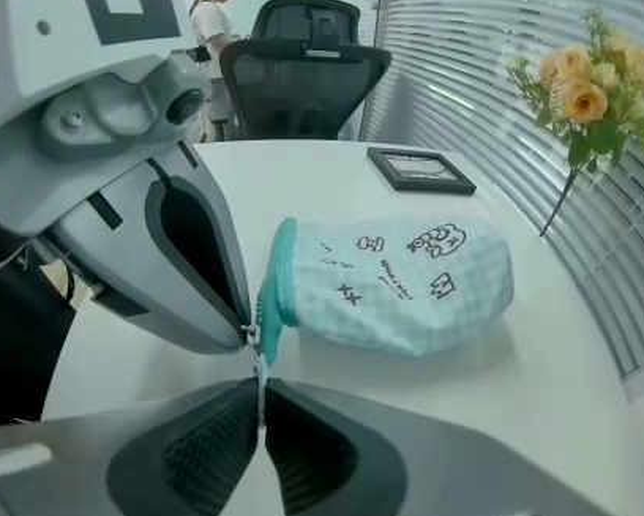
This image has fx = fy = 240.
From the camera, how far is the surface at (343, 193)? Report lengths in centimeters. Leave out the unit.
33.5

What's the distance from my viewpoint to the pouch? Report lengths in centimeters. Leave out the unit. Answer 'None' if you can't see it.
18.4

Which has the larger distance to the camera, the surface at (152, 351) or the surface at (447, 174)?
surface at (447, 174)

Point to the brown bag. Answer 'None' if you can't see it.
None

